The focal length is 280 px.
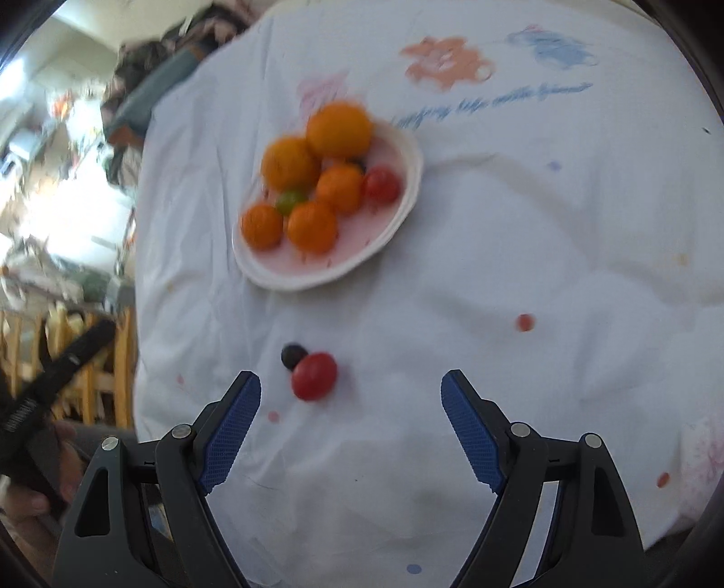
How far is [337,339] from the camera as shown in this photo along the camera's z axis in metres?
0.209

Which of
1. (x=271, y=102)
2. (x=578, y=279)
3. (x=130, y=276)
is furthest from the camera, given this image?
(x=130, y=276)

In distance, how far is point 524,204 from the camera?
165 mm

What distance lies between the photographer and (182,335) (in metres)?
0.270

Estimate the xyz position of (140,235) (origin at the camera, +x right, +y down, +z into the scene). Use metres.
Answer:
(-0.375, -0.116, 0.383)

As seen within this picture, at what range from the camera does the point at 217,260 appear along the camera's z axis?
281 millimetres

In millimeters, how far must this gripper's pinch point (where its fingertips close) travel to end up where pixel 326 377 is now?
65

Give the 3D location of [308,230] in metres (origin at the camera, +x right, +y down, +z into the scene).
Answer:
(-0.034, -0.056, 0.216)

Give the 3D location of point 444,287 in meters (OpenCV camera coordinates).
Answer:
(0.062, -0.009, 0.178)

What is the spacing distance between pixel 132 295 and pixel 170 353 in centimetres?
172.5

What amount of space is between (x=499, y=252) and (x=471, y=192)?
0.054 metres

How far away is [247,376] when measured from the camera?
0.105m

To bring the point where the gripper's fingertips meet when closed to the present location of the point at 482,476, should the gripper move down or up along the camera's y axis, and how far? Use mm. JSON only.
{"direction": "down", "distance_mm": 19}

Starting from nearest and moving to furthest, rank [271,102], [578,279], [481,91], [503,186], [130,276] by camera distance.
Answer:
[578,279]
[503,186]
[481,91]
[271,102]
[130,276]

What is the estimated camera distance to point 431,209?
0.652ft

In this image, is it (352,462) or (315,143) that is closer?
(352,462)

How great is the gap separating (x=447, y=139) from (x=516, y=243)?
0.376ft

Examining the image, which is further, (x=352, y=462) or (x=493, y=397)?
(x=352, y=462)

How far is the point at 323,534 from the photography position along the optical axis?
0.490 feet

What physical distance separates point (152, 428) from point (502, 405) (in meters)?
0.366

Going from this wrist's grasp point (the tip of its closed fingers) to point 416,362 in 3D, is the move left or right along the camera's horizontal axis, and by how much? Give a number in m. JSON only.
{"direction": "right", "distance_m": 0.041}

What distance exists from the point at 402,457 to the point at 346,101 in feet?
1.214

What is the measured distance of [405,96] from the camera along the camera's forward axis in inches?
9.41

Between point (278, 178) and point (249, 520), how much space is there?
31.5 cm

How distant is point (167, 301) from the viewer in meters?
0.297

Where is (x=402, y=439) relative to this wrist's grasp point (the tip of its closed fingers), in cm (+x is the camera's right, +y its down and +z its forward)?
(3.2, 5.2, 3.1)
